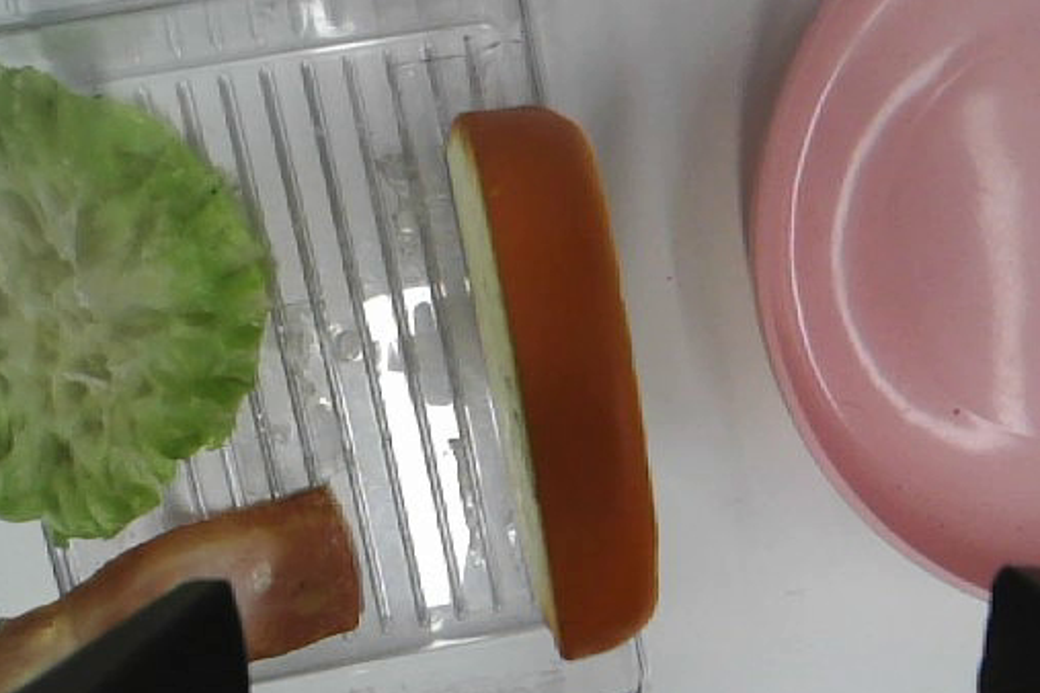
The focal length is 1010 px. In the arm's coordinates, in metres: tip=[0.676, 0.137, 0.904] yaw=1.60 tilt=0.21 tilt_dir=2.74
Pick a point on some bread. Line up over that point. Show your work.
Bread: pixel (563, 456)
Spot straight below the gripper: (584, 536)
Offset right in the picture ~ -0.004 m
Offset up in the picture ~ 0.013 m
Picture right, in the arm's axes = (cos(yaw), sin(yaw)) = (cos(1.60), sin(1.60)) = (-0.029, 1.000)
Picture up, in the arm's axes = (-sin(yaw), cos(yaw)) = (-1.000, -0.029)
Move = offset right * picture right + offset up * picture up = -0.004 * (-0.029, 1.000) + 0.013 * (-1.000, -0.029) = (-0.013, -0.004) m
New position = tip + move = (0.676, 0.137) + (-0.013, -0.004) = (0.663, 0.133) m
Distance to move = sqrt((-0.013)**2 + (-0.004)**2) = 0.014 m
Already lined up (within 0.02 m)? 0.014 < 0.02, so yes
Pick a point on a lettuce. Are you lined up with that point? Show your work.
Lettuce: pixel (91, 320)
Spot straight below the gripper: (584, 536)
Offset right in the picture ~ -0.114 m
Offset up in the picture ~ 0.019 m
Picture right, in the arm's axes = (cos(yaw), sin(yaw)) = (cos(1.60), sin(1.60)) = (-0.029, 1.000)
Picture up, in the arm's axes = (-sin(yaw), cos(yaw)) = (-1.000, -0.029)
Move = offset right * picture right + offset up * picture up = -0.114 * (-0.029, 1.000) + 0.019 * (-1.000, -0.029) = (-0.016, -0.115) m
New position = tip + move = (0.676, 0.137) + (-0.016, -0.115) = (0.660, 0.022) m
Distance to move = sqrt((-0.016)**2 + (-0.115)**2) = 0.116 m
Lined up (within 0.02 m)? 0.116 >= 0.02, so no
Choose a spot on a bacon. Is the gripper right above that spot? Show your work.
Bacon: pixel (298, 566)
Spot straight below the gripper: (584, 536)
Offset right in the picture ~ -0.070 m
Offset up in the picture ~ -0.051 m
Picture right, in the arm's axes = (cos(yaw), sin(yaw)) = (cos(1.60), sin(1.60)) = (-0.029, 1.000)
Picture up, in the arm's axes = (-sin(yaw), cos(yaw)) = (-1.000, -0.029)
Move = offset right * picture right + offset up * picture up = -0.070 * (-0.029, 1.000) + (-0.051) * (-1.000, -0.029) = (0.053, -0.069) m
New position = tip + move = (0.676, 0.137) + (0.053, -0.069) = (0.729, 0.068) m
Distance to move = sqrt(0.053**2 + (-0.069)**2) = 0.087 m
Lined up (within 0.02 m)? 0.087 >= 0.02, so no
